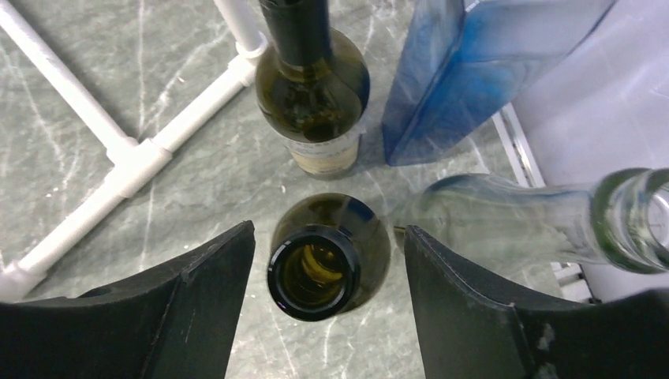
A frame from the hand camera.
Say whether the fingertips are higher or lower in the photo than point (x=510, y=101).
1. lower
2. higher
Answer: 1
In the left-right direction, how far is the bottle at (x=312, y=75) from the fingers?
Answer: left 0.009 m
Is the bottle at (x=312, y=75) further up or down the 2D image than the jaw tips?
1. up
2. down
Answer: 1
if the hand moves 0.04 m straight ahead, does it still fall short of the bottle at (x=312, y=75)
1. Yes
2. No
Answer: 1
